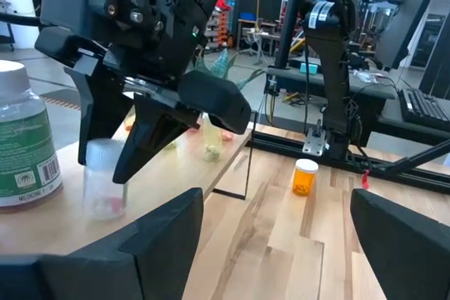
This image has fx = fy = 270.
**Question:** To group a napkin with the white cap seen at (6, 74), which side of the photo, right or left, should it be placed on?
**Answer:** Left.

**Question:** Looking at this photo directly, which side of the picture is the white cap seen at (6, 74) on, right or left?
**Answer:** Left.

